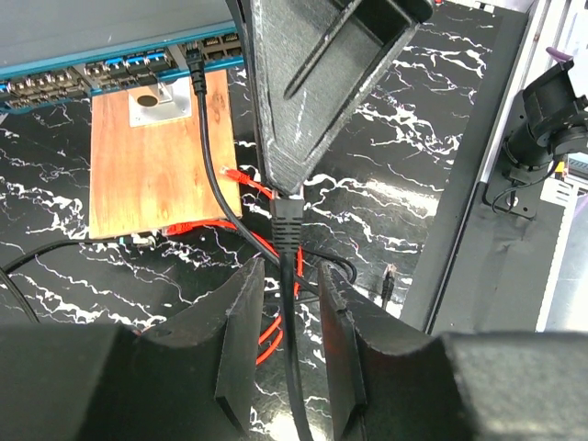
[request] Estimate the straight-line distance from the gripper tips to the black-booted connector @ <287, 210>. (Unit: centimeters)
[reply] Around 2.5 centimeters, I'd say.
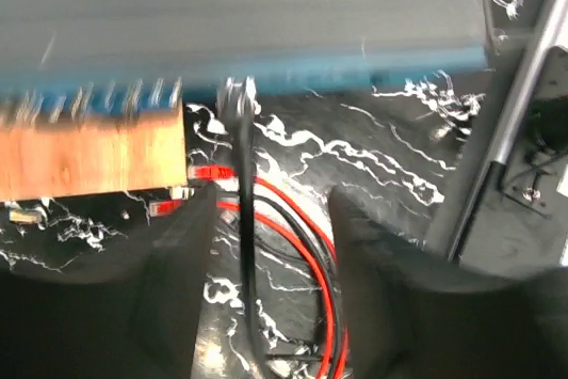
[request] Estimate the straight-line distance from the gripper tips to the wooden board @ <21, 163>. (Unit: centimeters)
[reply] Around 32.1 centimeters, I'd say.
